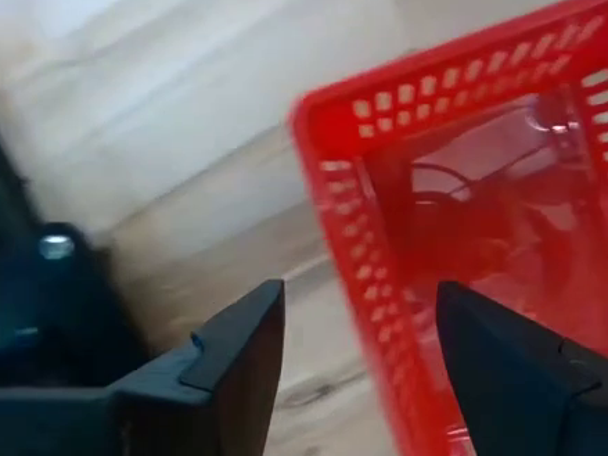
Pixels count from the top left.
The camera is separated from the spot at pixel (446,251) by 7.0 inches.
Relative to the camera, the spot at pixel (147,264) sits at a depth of 7.8 inches.
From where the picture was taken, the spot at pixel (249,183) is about 7.4 inches away.
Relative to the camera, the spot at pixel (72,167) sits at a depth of 7.8 inches.
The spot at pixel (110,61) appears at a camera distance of 7.5 inches.
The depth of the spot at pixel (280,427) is 7.8 inches.
